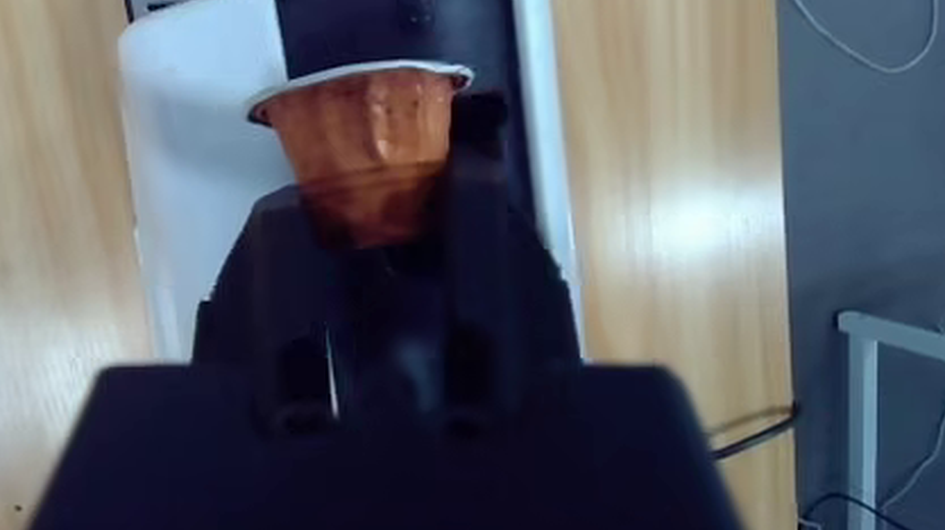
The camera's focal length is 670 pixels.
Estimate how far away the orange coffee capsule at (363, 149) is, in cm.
10.7
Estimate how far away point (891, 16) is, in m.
1.588
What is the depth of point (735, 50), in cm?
44.0
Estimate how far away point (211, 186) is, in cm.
13.1
